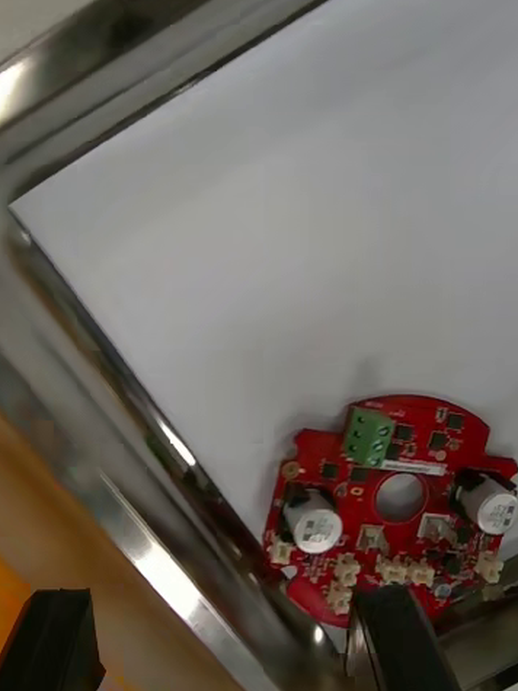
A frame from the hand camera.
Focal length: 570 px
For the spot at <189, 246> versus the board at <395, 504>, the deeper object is the board at <395, 504>.
